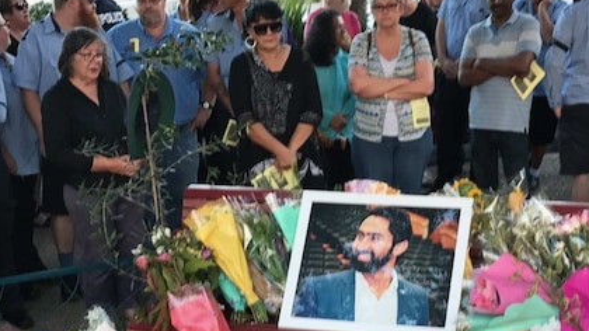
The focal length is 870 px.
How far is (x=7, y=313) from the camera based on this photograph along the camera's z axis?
483 cm

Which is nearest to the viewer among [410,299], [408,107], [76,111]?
[410,299]

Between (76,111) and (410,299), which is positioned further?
(76,111)

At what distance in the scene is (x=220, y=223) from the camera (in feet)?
9.79

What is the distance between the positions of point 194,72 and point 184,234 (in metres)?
2.70

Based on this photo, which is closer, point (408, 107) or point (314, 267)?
point (314, 267)

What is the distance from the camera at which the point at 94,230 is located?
4.31m

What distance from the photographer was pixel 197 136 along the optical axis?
5.97 meters

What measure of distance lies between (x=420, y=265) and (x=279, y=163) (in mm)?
2009

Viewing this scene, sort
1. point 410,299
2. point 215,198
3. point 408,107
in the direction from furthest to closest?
point 408,107
point 215,198
point 410,299

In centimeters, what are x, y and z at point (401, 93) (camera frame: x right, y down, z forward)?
(60, -40, 490)

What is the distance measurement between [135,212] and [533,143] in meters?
3.77

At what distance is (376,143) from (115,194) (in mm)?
1699

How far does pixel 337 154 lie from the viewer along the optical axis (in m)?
6.01

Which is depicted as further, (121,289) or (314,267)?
(121,289)

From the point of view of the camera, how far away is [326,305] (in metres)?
2.89

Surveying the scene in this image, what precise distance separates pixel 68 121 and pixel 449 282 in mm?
2167

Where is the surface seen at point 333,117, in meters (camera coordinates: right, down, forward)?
(0.25, -0.30, 5.54)

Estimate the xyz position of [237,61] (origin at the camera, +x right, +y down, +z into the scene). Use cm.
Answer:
(-30, -55, 478)

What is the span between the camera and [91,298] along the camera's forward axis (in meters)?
4.26

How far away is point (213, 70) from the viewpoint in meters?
5.75

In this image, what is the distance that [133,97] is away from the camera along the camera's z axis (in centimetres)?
371

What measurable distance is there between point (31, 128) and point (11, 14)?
101 centimetres
